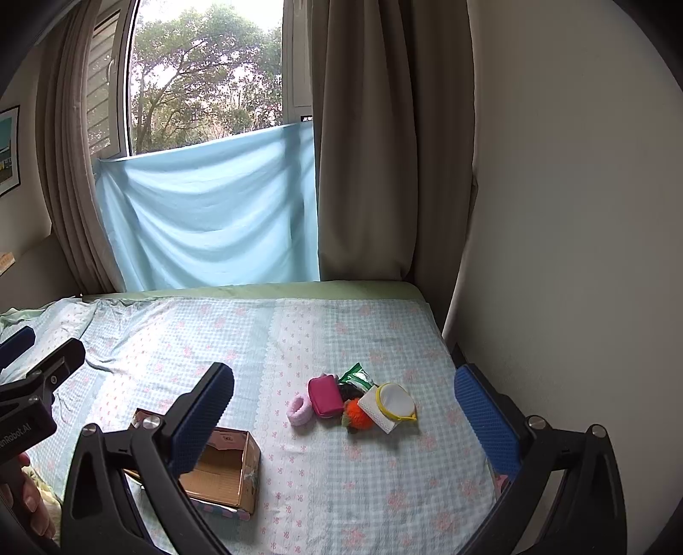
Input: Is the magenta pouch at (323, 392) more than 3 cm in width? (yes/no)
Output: yes
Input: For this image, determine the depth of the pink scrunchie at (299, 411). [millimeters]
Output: That's 547 mm.
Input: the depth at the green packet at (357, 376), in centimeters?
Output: Estimated at 63.3 cm.
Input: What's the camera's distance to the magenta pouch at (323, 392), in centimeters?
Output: That's 58.9 cm.
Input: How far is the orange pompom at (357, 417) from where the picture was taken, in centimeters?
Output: It's roughly 52.4 cm from the lens.
